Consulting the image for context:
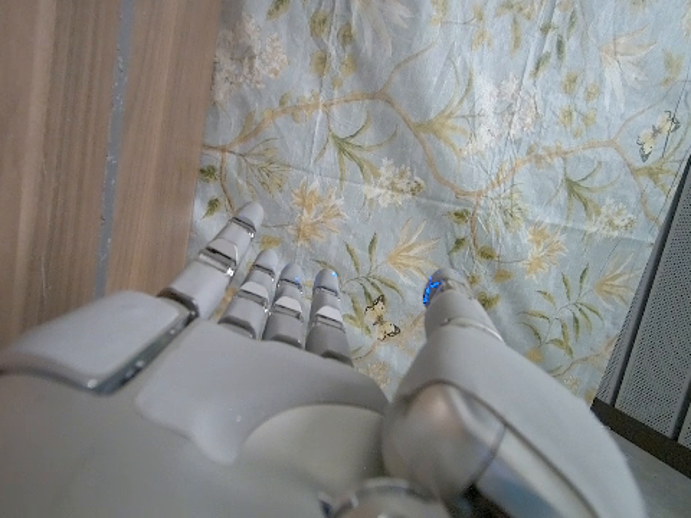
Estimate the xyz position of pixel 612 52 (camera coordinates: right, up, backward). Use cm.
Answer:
(43.5, 31.5, -59.8)

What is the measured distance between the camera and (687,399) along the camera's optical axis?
1.175 meters

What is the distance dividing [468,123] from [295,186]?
0.298 meters

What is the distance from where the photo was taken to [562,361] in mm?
709

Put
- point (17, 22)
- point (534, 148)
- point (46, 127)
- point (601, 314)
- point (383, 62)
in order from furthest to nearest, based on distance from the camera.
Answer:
point (601, 314)
point (534, 148)
point (383, 62)
point (46, 127)
point (17, 22)

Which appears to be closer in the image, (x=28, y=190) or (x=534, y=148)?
(x=28, y=190)

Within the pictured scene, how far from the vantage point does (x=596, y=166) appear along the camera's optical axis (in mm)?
637

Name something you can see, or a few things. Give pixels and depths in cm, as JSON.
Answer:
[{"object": "floral cloth", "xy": [490, 158], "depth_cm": 58.1}]

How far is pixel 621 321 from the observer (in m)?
0.723

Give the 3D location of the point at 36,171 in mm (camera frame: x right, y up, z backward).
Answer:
(-175, 46, -163)

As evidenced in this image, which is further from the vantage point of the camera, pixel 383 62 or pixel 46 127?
pixel 383 62

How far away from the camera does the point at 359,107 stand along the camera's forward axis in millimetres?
525

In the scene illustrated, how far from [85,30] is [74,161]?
76mm

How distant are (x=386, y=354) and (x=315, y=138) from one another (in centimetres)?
38.4

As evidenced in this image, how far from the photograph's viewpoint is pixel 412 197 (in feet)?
1.875

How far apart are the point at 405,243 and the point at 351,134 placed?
19.7cm

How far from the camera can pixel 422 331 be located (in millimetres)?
630

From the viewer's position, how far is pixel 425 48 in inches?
20.27
